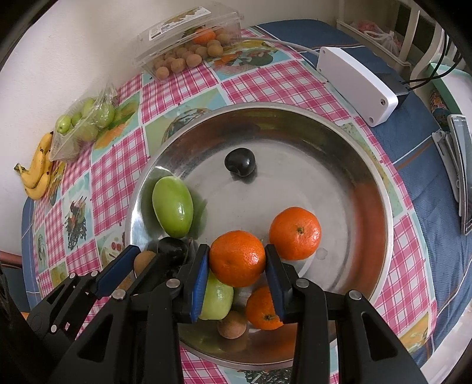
will need to grip the dark plum, how wide is it
[millimeters] No need to be exact. Use a full sentence. The real-world width of the dark plum is close to 27 millimeters.
Which is at less depth: the big green fruit or the orange? Use a full sentence. The nearer to the camera, of the big green fruit and the orange, is the orange.
Could you tell me the width of the orange? [millimeters] No need to be exact. Use a full sentence. The width across the orange works out to 34 millimeters.
What's the physical length of the big green fruit? [millimeters] No need to be exact. Use a full sentence. The true length of the big green fruit, not its pixel size, is 56 millimeters.
